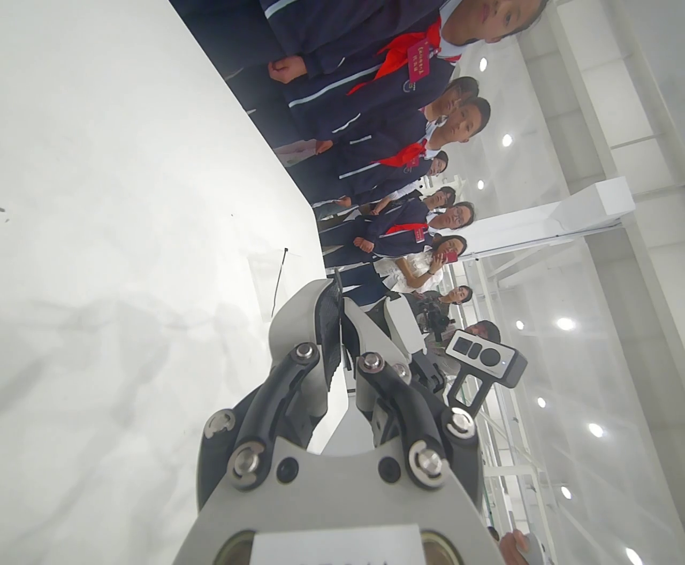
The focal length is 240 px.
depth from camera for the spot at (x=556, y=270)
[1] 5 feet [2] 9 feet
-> [2] 9 feet
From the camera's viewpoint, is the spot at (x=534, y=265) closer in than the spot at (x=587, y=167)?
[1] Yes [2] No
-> [2] No
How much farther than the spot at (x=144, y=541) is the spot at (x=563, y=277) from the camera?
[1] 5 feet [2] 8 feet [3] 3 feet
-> [2] 8 feet
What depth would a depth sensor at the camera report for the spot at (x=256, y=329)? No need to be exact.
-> 1 foot
